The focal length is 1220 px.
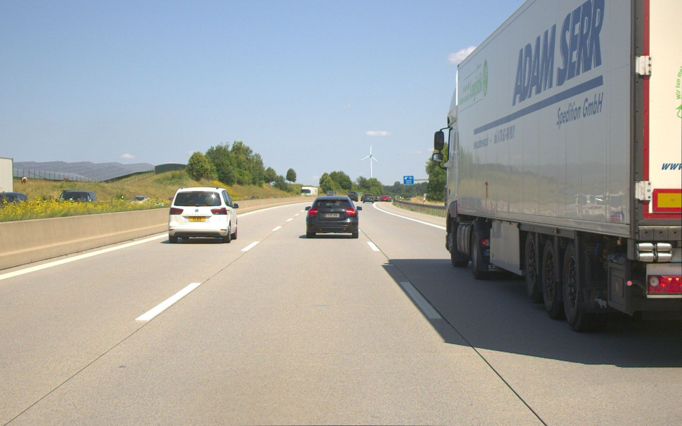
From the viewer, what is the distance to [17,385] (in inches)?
377

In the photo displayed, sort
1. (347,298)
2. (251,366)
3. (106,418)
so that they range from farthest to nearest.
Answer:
(347,298)
(251,366)
(106,418)

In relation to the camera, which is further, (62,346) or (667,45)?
(62,346)

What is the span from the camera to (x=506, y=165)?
18.3m

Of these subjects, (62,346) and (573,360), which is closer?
(573,360)

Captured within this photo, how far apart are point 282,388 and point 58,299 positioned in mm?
8252

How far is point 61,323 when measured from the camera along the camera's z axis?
1393 cm

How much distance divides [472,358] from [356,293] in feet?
23.6

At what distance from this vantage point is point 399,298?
17.4 metres

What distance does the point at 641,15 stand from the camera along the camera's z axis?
10.2 meters

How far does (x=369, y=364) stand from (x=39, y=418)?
3.51 meters

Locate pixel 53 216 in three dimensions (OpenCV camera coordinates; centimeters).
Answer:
(-683, 18, 2915)

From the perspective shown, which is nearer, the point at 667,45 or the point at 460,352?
the point at 667,45

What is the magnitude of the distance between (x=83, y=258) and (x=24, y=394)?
18618mm

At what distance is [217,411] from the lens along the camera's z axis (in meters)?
8.43

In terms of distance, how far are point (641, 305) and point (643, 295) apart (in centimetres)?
10

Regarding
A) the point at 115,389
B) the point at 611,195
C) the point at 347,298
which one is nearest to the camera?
the point at 115,389

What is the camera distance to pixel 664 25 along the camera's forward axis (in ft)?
31.1

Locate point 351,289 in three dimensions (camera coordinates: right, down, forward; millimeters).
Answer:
(194, 1250, 19031)

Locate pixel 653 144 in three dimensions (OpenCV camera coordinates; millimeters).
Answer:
(2507, -509, 9685)

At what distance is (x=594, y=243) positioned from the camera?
12779 millimetres

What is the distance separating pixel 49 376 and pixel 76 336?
2883 mm

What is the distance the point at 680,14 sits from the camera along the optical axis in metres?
9.14
